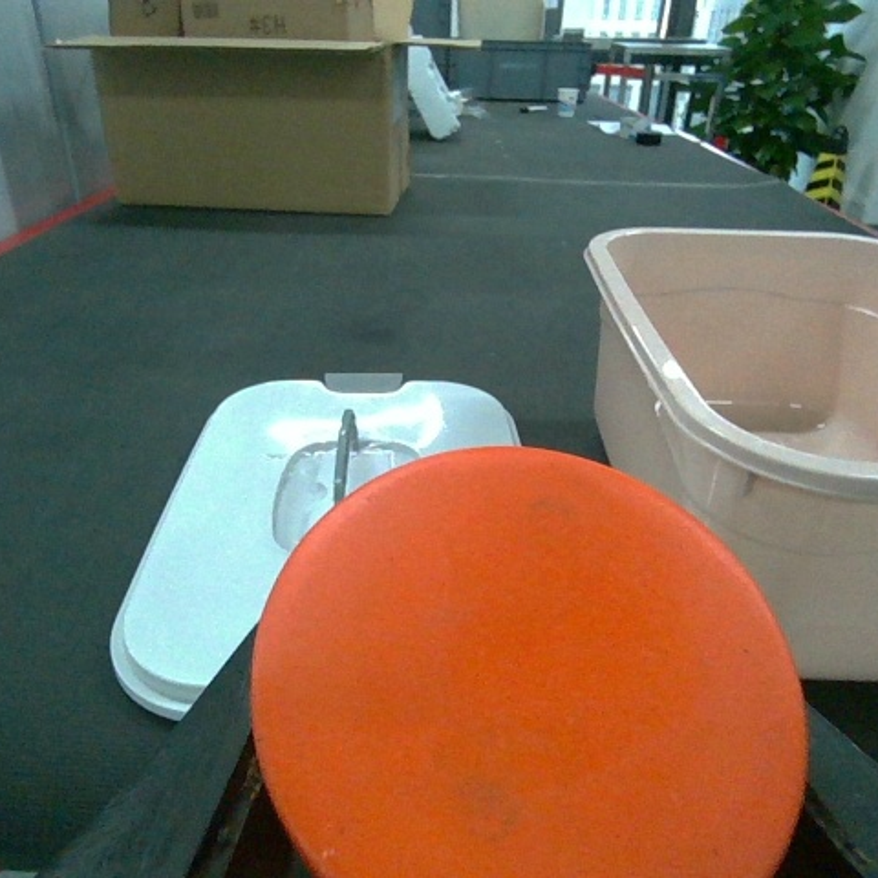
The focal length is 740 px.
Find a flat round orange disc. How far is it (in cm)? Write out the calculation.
Location: (527, 668)
Edges: (253, 662), (792, 662)
Span in the image = 792 − 253 = 539 px
Actual span ≈ 4.7 cm
Depth = focal length × actual span ÷ span in the image = 740 × 4.7 ÷ 539 = 6.5 cm
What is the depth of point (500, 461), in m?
0.07
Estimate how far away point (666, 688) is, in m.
0.06
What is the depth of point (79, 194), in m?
1.24
